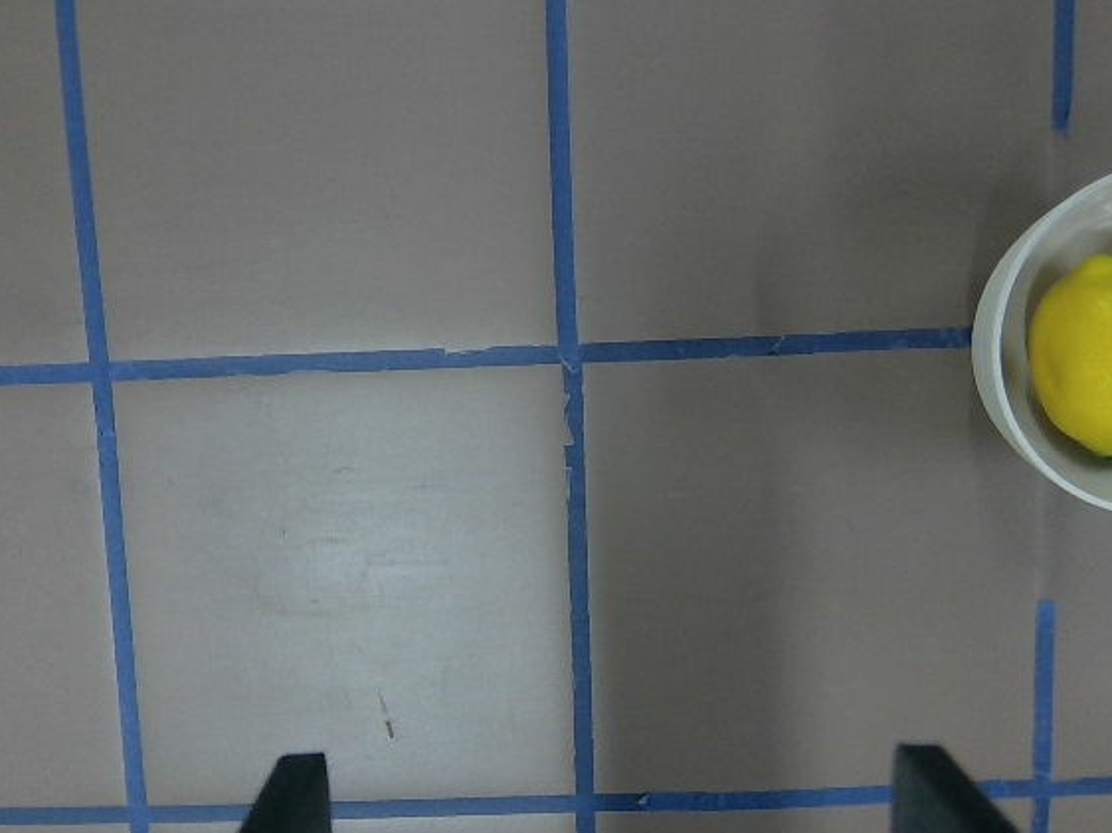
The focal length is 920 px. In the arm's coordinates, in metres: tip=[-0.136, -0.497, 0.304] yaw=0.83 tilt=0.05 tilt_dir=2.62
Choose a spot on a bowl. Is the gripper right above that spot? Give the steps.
Bowl: pixel (1111, 216)
Spot straight below the gripper: (569, 509)
Gap right in the image: about 0.262 m
Gap up in the image: about 0.138 m
Image right, in the arm's axes = (cos(yaw), sin(yaw)) = (cos(0.83), sin(0.83)) = (0.675, 0.738)
Image up, in the arm's axes = (-sin(yaw), cos(yaw)) = (-0.738, 0.675)
Move = gap right * image right + gap up * image up = 0.262 * (0.675, 0.738) + 0.138 * (-0.738, 0.675) = (0.075, 0.287) m
Target = tip + move = (-0.136, -0.497) + (0.075, 0.287) = (-0.061, -0.210) m
Length of the move = sqrt(0.075^2 + 0.287^2) = 0.297 m
Lined up (within 0.02 m)? 0.297 >= 0.02, so no
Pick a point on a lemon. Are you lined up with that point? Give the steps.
Lemon: pixel (1097, 321)
Spot straight below the gripper: (569, 509)
Gap right in the image: about 0.230 m
Gap up in the image: about 0.087 m
Image right, in the arm's axes = (cos(yaw), sin(yaw)) = (cos(0.83), sin(0.83)) = (0.675, 0.738)
Image up, in the arm's axes = (-sin(yaw), cos(yaw)) = (-0.738, 0.675)
Move = gap right * image right + gap up * image up = 0.230 * (0.675, 0.738) + 0.087 * (-0.738, 0.675) = (0.091, 0.228) m
Target = tip + move = (-0.136, -0.497) + (0.091, 0.228) = (-0.045, -0.269) m
Length of the move = sqrt(0.091^2 + 0.228^2) = 0.245 m
Lined up (within 0.02 m)? 0.245 >= 0.02, so no
